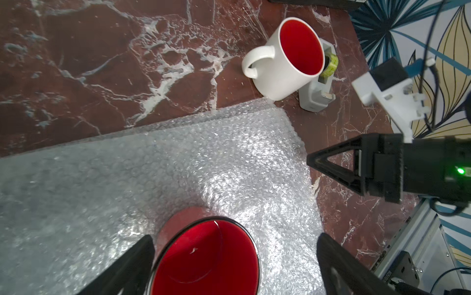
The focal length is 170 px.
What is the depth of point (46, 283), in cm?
15.1
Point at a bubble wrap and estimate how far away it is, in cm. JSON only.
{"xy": [87, 195], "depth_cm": 17.3}
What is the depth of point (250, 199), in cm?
24.7
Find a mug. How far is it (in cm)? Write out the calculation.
Position in the image: (287, 63)
Edge pixels: (267, 40), (307, 83)
Size in the image = √((307 − 267)² + (83 − 40)²) = 59 px
Actual size ≈ 7.7 cm
Distance = focal length × actual size / size in the image = 170 × 7.7 / 59 = 22.2 cm
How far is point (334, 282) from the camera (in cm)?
8.0
